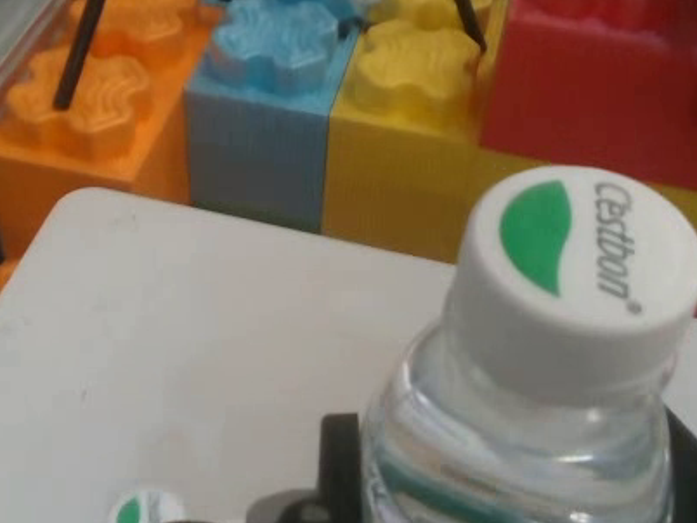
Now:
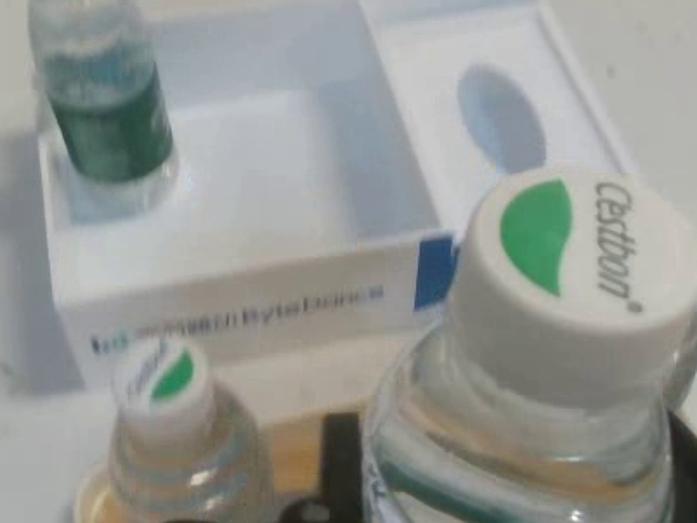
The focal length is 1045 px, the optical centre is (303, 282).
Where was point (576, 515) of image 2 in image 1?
moved
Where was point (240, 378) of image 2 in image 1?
out of view
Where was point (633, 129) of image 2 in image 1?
out of view
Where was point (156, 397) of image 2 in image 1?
out of view
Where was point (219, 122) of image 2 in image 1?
out of view
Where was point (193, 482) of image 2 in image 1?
out of view
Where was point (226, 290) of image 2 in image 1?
out of view
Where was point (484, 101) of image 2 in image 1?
out of view
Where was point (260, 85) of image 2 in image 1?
out of view
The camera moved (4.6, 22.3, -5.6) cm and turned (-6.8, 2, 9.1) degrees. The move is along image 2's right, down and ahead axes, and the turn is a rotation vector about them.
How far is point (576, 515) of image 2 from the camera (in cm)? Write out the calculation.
Match in image 1: it moved, so can't triangulate
Depth by eye ~ 15.5 cm
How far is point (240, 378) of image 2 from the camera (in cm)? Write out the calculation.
Match in image 1: out of view, so can't triangulate
Depth by eye ~ 55.5 cm
